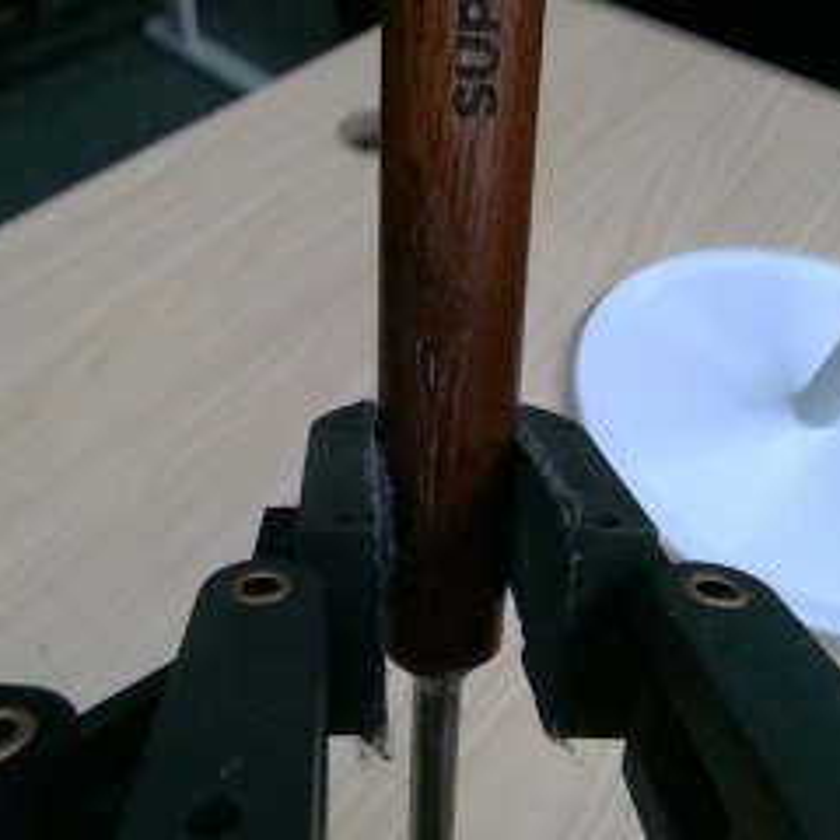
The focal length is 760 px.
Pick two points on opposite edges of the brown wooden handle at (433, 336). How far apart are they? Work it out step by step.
Real size ≈ 1.7 cm
Opposite edges: (379, 336), (519, 338)
Size in pixels = √((519 - 379)² + (338 - 336)²) = 140 px
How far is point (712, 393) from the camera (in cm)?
34.0
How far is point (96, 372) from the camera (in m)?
0.330
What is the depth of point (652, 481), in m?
0.301
